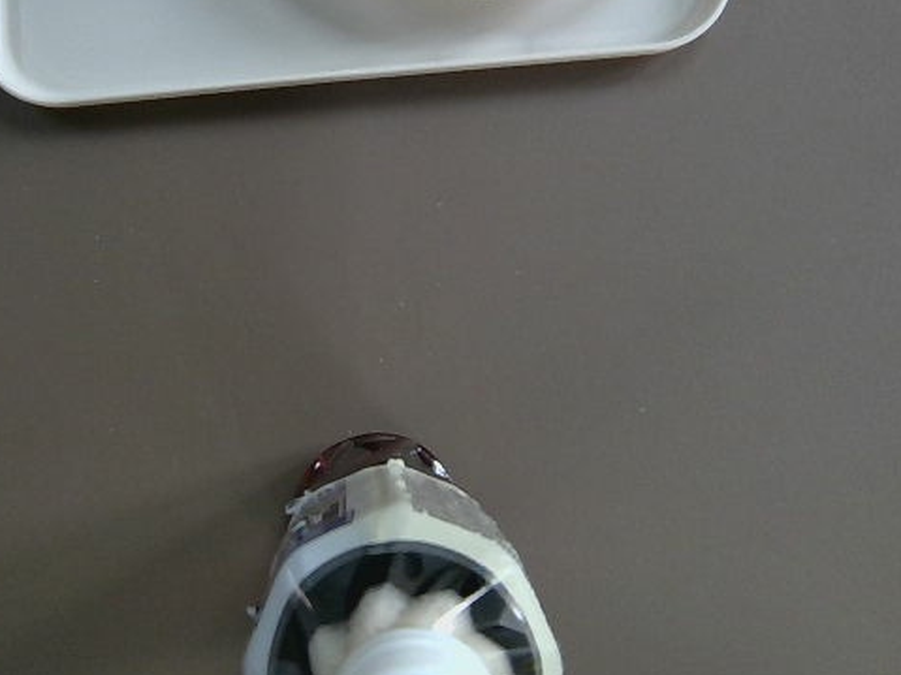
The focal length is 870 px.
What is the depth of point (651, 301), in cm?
34.8
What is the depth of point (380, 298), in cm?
35.2
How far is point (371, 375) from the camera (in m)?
0.349
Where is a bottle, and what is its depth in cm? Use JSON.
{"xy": [399, 612], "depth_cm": 16.0}
